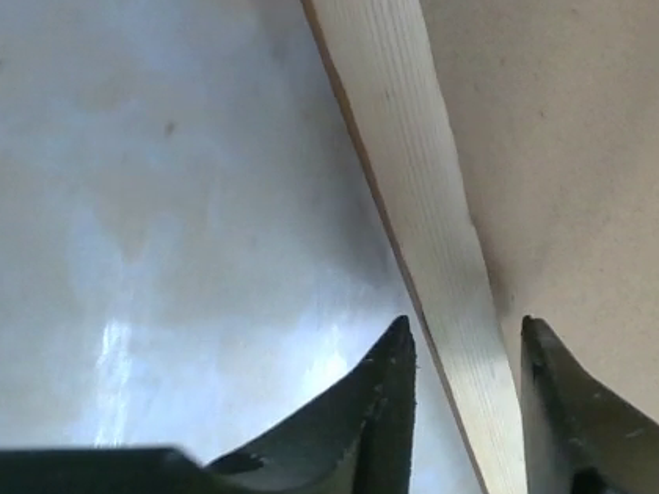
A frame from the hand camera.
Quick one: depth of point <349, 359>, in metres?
I'd say 0.167 m.
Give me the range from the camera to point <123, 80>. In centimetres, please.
11.7 cm, roughly.
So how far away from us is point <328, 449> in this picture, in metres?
Around 0.081 m.
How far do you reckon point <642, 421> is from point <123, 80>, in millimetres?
Looks like 95 mm.
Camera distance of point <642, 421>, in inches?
Looks like 3.3 in.
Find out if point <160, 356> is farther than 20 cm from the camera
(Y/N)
N.
